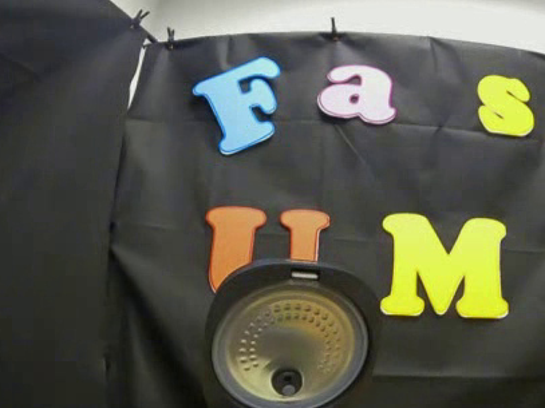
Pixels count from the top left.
Judge whether pixel (504, 147) lies more than 2400 millimetres away from the camera. Yes or no?
=> No.
What's the distance from my viewpoint to pixel (264, 407)? Reply in plain English.
=> About 475 millimetres from the camera.
Work out how far pixel (324, 311) is from the camera's viewpoint. Reply in plain English.
=> 481 millimetres from the camera.
At what distance from the camera does pixel (320, 348) appear? Reply in plain English.
=> It's about 493 millimetres away.
In this picture, how far from the camera is pixel (423, 185)? Reply in plain English.
=> Depth: 1051 millimetres.
At what distance from the camera does pixel (486, 218) appear? Reply in plain English.
=> 997 millimetres from the camera.
